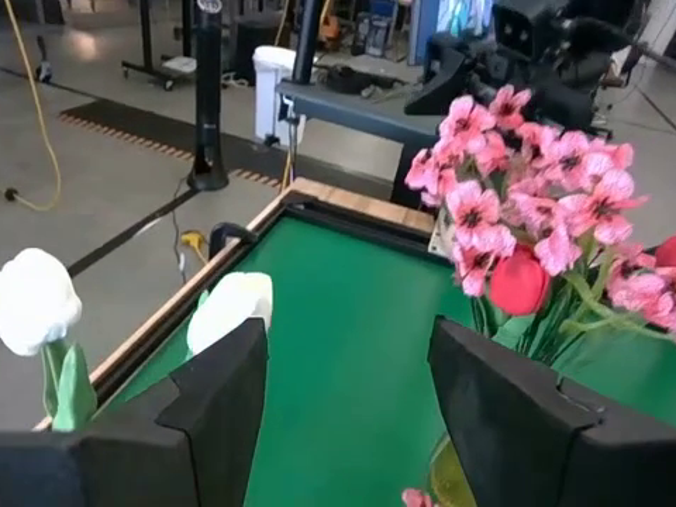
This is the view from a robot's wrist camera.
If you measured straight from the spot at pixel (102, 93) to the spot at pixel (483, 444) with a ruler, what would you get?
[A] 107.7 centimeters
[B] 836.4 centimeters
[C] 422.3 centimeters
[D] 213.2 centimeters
C
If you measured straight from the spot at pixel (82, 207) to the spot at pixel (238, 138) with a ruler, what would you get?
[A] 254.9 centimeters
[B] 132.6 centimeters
B
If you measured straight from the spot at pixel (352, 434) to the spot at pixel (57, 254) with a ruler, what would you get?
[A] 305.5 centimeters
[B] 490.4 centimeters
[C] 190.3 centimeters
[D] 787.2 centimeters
C
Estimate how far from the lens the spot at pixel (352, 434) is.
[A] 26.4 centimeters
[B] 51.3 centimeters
B
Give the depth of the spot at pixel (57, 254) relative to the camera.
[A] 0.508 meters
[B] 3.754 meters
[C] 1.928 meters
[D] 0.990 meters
C
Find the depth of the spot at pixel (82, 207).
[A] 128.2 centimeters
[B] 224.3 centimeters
B
